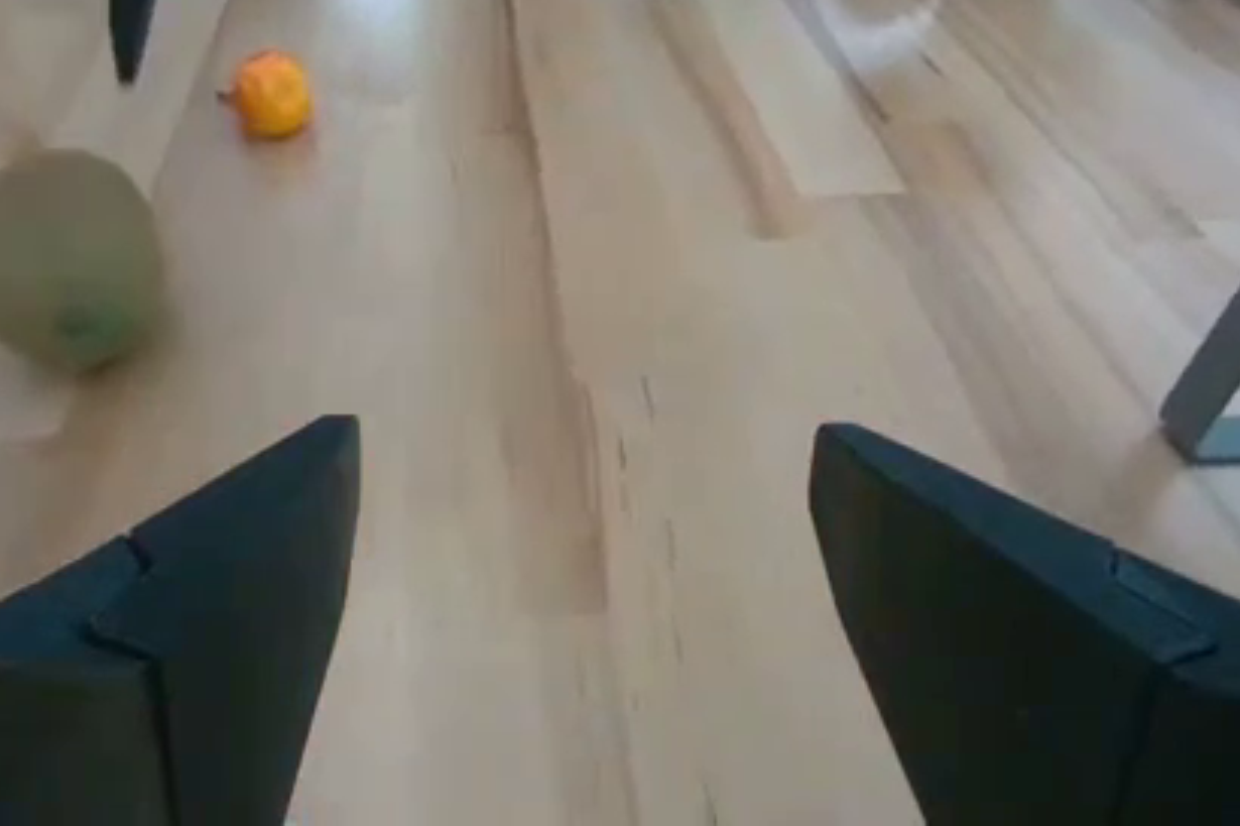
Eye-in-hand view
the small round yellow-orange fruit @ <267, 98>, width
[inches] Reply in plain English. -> In reality, the small round yellow-orange fruit @ <267, 98> is 1 in wide.
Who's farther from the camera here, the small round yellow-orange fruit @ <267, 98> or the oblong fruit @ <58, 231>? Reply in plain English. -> As for the small round yellow-orange fruit @ <267, 98> and the oblong fruit @ <58, 231>, the farther away is the small round yellow-orange fruit.
